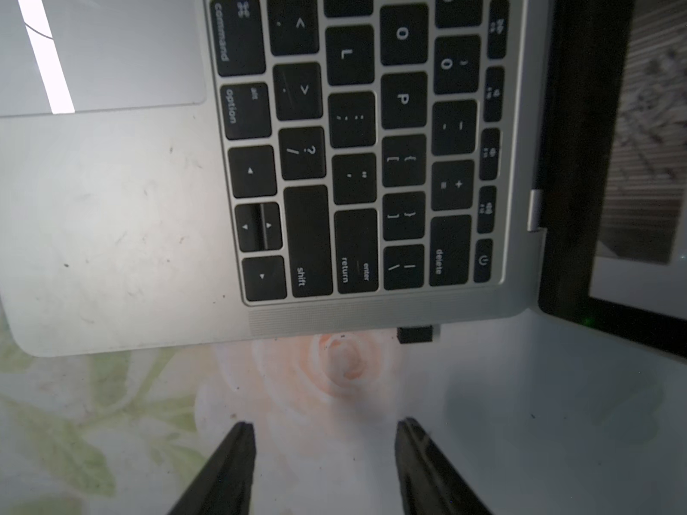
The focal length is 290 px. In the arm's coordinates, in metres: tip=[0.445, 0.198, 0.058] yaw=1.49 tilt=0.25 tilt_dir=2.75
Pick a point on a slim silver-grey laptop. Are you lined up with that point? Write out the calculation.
Slim silver-grey laptop: at (102, 223)
Spot straight below the gripper: (312, 362)
Error right in the image ≈ -0.081 m
Error up in the image ≈ 0.060 m
Image right, in the arm's axes = (cos(yaw), sin(yaw)) = (cos(1.49), sin(1.49)) = (0.081, 0.997)
Image up, in the arm's axes = (-sin(yaw), cos(yaw)) = (-0.997, 0.081)
Move = error right × image right + error up × image up = -0.081 × (0.081, 0.997) + 0.060 × (-0.997, 0.081) = (-0.066, -0.076) m
Goal = tip + move = (0.445, 0.198) + (-0.066, -0.076) = (0.379, 0.122) m
Length of the move = √((-0.066)² + (-0.076)²) = 0.101 m
Lined up (within 0.02 m)? 0.101 ≥ 0.02, so no
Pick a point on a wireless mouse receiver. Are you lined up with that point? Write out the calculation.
Wireless mouse receiver: at (416, 335)
Spot straight below the gripper: (312, 362)
Error right in the image ≈ 0.046 m
Error up in the image ≈ 0.014 m
Image right, in the arm's axes = (cos(yaw), sin(yaw)) = (cos(1.49), sin(1.49)) = (0.081, 0.997)
Image up, in the arm's axes = (-sin(yaw), cos(yaw)) = (-0.997, 0.081)
Move = error right × image right + error up × image up = 0.046 × (0.081, 0.997) + 0.014 × (-0.997, 0.081) = (-0.010, 0.047) m
Goal = tip + move = (0.445, 0.198) + (-0.010, 0.047) = (0.435, 0.245) m
Length of the move = √((-0.010)² + 0.047²) = 0.048 m
Lined up (within 0.02 m)? 0.048 ≥ 0.02, so no
